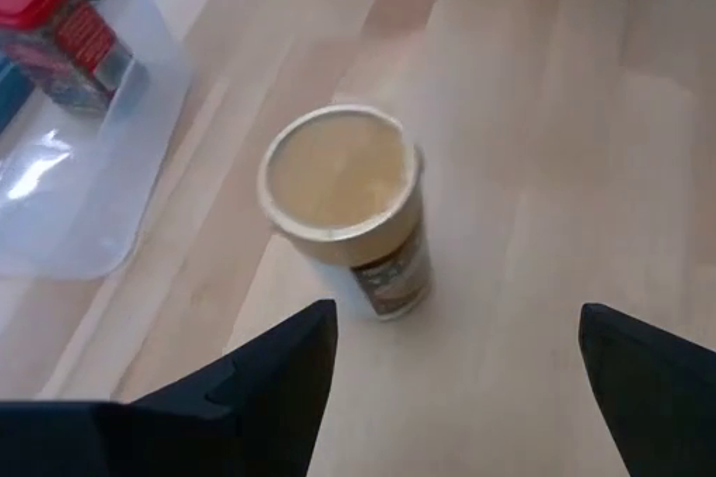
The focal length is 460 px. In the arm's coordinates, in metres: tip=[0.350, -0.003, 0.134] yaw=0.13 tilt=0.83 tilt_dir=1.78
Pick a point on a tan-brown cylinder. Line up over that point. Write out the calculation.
Tan-brown cylinder: at (349, 214)
Where the gripper would land: (452, 406)
Error right in the image ~ -0.032 m
Error up in the image ~ 0.049 m
Image right, in the arm's axes = (cos(yaw), sin(yaw)) = (cos(0.13), sin(0.13)) = (0.992, 0.130)
Image up, in the arm's axes = (-sin(yaw), cos(yaw)) = (-0.130, 0.992)
Move = error right * image right + error up * image up = -0.032 * (0.992, 0.130) + 0.049 * (-0.130, 0.992) = (-0.038, 0.044) m
Goal = tip + move = (0.350, -0.003) + (-0.038, 0.044) = (0.312, 0.041) m
Distance to move = sqrt((-0.038)**2 + 0.044**2) = 0.058 m
Lined up before the move (within 0.02 m)? 0.058 >= 0.02, so no
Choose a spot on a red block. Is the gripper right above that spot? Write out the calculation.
Red block: at (58, 37)
Where the gripper would land: (452, 406)
Error right in the image ~ -0.227 m
Error up in the image ~ 0.205 m
Image right, in the arm's axes = (cos(yaw), sin(yaw)) = (cos(0.13), sin(0.13)) = (0.992, 0.130)
Image up, in the arm's axes = (-sin(yaw), cos(yaw)) = (-0.130, 0.992)
Move = error right * image right + error up * image up = -0.227 * (0.992, 0.130) + 0.205 * (-0.130, 0.992) = (-0.252, 0.174) m
Goal = tip + move = (0.350, -0.003) + (-0.252, 0.174) = (0.098, 0.171) m
Distance to move = sqrt((-0.252)**2 + 0.174**2) = 0.306 m
Lined up (within 0.02 m)? 0.306 >= 0.02, so no
